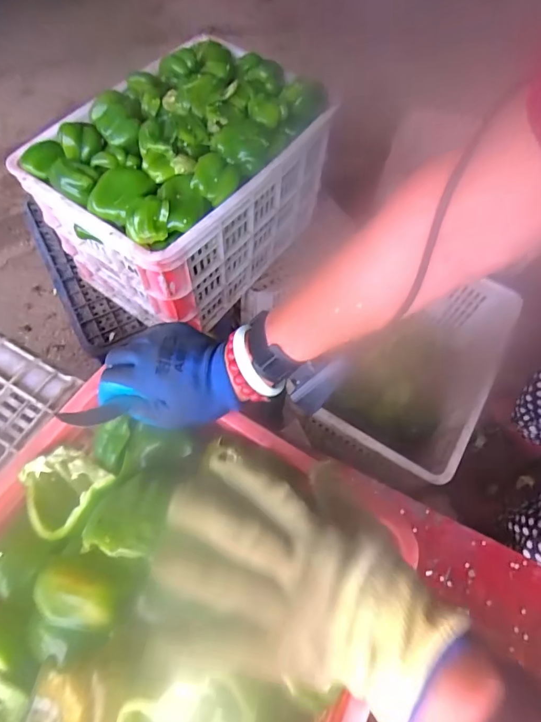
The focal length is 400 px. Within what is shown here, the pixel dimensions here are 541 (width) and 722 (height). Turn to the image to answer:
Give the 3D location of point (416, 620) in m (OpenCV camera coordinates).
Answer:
(0.086, 0.153, 0.243)

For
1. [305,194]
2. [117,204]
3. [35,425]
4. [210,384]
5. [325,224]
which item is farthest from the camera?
[325,224]

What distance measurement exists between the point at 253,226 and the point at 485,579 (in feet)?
2.248

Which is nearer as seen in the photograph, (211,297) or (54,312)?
(211,297)

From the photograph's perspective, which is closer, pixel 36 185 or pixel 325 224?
pixel 36 185

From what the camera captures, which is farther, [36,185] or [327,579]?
[36,185]

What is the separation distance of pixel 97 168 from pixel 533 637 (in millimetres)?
949

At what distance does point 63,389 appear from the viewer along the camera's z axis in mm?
559

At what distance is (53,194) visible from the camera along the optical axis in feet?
2.052

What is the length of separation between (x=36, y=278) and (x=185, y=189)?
85.1 centimetres

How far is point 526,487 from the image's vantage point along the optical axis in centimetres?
101.0

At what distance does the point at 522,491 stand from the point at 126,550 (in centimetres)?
103.6

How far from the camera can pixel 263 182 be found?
0.669 meters

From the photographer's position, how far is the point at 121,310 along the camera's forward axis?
87.7cm

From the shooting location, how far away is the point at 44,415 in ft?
1.765

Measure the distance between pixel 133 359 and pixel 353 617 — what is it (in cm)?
26.4

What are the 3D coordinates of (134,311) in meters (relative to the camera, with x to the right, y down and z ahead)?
(-0.292, -0.106, 0.859)

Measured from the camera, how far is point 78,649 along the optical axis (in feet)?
0.943

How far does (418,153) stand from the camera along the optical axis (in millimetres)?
1557

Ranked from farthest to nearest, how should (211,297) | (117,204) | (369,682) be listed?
1. (211,297)
2. (117,204)
3. (369,682)

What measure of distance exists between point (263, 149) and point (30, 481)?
57.6 centimetres

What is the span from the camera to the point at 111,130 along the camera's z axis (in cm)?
63.7

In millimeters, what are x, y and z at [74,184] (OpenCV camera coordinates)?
(-300, -270, 607)
